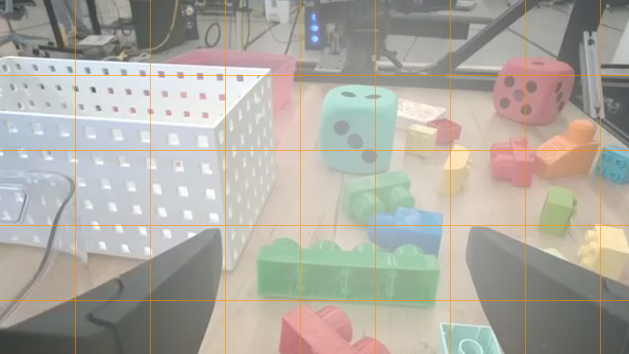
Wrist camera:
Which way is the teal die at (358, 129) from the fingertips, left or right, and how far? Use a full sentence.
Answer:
The TCP must translate sideways to align with the teal die at (358, 129), by 3.8 cm to the right.
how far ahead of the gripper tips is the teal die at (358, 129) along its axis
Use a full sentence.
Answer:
Measured along the approach axis, the fingertips are short of the teal die at (358, 129) by 30.6 cm.
